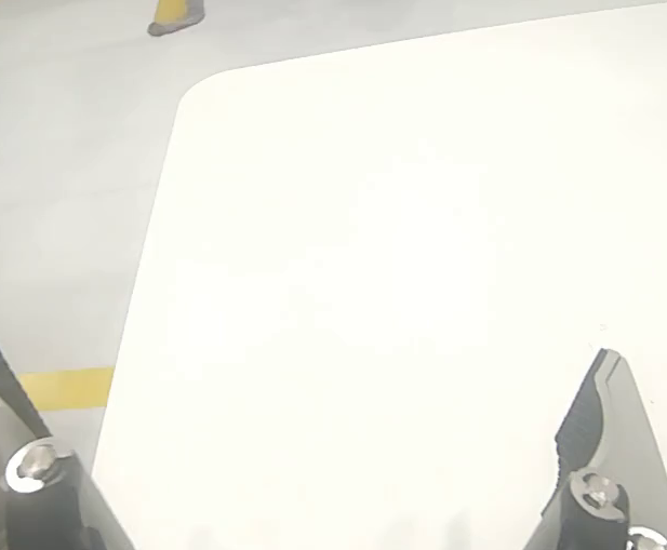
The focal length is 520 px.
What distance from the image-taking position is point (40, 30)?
2.39 metres

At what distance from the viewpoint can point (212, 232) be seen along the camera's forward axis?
39.5cm

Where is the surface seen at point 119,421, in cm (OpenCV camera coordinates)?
(-12.9, 8.8, 30.2)

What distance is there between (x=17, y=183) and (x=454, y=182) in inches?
67.61

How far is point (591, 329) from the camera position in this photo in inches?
11.61

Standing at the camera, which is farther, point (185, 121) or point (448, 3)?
point (448, 3)

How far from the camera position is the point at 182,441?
0.947 feet

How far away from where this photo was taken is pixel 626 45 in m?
0.47

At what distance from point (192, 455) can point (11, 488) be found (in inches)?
8.53

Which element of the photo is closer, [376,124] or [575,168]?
[575,168]

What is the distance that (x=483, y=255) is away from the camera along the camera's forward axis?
341 mm

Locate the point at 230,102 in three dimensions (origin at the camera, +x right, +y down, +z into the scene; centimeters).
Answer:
(-9.8, -16.4, 50.7)

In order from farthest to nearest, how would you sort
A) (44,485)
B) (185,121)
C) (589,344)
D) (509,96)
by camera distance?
(185,121) > (509,96) > (589,344) > (44,485)

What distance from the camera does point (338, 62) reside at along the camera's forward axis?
520mm

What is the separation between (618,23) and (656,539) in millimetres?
545

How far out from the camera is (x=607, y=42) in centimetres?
47.7

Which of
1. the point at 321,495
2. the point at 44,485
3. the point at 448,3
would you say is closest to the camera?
the point at 44,485

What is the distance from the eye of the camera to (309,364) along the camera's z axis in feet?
1.01

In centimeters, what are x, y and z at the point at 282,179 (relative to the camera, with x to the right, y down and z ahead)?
(-4.0, -7.5, 42.1)

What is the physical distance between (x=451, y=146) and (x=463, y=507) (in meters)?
0.28

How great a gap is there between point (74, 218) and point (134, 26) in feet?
3.71

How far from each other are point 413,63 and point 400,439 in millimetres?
368

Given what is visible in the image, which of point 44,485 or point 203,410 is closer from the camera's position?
point 44,485
